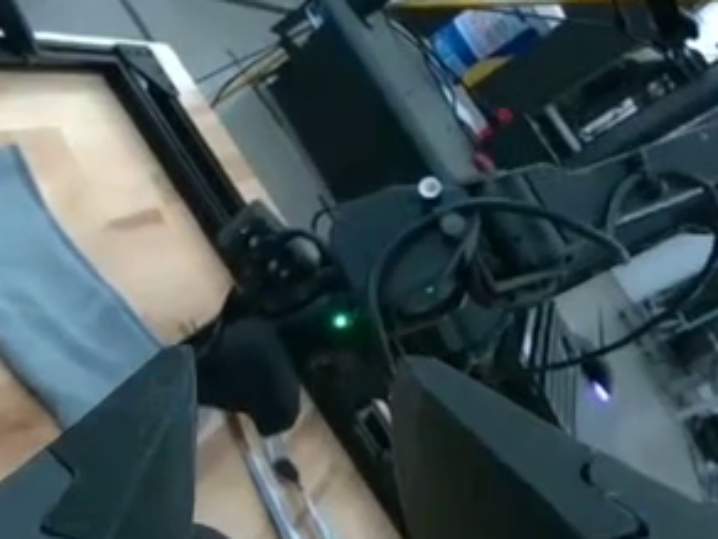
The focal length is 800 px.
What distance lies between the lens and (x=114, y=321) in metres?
0.526

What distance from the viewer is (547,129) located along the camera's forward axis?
1480 mm

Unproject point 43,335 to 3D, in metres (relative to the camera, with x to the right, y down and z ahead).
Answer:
(-0.192, 0.041, 0.461)

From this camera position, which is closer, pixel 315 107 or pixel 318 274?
pixel 318 274

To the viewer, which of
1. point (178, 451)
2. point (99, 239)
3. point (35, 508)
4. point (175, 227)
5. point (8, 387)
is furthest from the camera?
point (175, 227)

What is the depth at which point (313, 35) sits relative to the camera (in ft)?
3.719

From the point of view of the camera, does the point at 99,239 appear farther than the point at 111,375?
Yes

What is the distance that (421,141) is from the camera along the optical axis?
3.706ft

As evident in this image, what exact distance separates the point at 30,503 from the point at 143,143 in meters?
0.685

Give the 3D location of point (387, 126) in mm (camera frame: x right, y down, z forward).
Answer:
(35, -198, 1123)

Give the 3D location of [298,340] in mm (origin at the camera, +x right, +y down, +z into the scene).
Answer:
(-37, 41, 467)

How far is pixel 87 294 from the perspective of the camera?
51.5 centimetres

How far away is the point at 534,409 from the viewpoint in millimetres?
986

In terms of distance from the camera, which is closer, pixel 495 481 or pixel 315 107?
pixel 495 481

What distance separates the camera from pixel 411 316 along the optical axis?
0.431 m

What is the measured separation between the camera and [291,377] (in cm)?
45.4

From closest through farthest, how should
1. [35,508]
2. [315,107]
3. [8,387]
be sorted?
[35,508]
[8,387]
[315,107]

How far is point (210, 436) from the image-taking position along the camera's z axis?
0.564m

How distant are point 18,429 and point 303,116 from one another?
819mm

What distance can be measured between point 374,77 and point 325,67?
0.075 meters

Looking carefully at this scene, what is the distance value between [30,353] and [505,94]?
3.899ft

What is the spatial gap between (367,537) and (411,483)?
610mm

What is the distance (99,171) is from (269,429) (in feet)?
0.952
